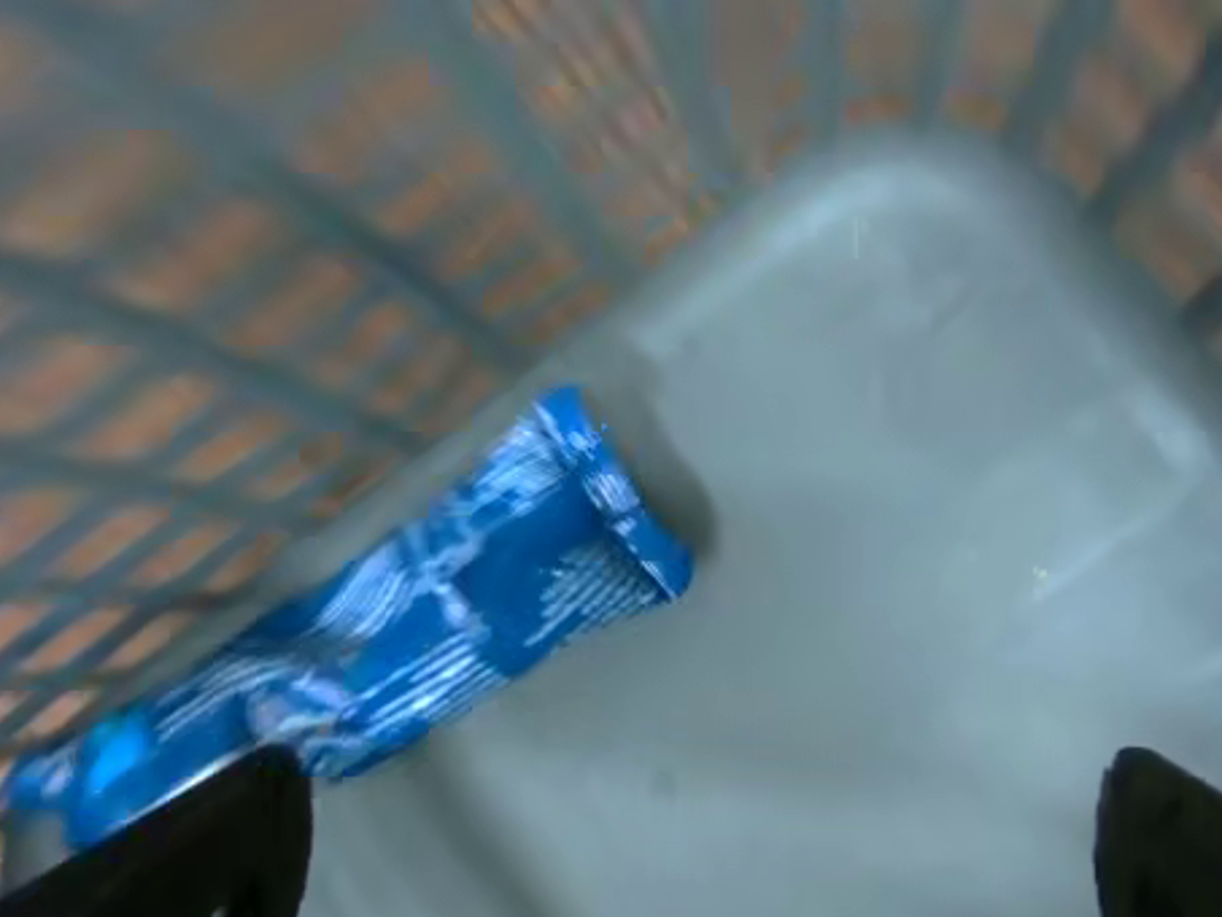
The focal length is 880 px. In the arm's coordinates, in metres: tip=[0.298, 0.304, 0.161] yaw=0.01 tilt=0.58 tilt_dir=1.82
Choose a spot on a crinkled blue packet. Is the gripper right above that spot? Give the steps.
Crinkled blue packet: at (535, 556)
Where the gripper would land: (769, 672)
Gap right in the picture ≈ -0.056 m
Gap up in the picture ≈ 0.030 m
Picture right, in the arm's axes = (cos(yaw), sin(yaw)) = (cos(0.01), sin(0.01)) = (1.000, 0.010)
Picture up, in the arm's axes = (-sin(yaw), cos(yaw)) = (-0.010, 1.000)
Move = gap right · picture right + gap up · picture up = -0.056 · (1.000, 0.010) + 0.030 · (-0.010, 1.000) = (-0.056, 0.029) m
Goal = tip + move = (0.298, 0.304) + (-0.056, 0.029) = (0.242, 0.333) m
Distance to move = √((-0.056)² + 0.029²) = 0.063 m
Lined up (within 0.02 m)? 0.063 ≥ 0.02, so no
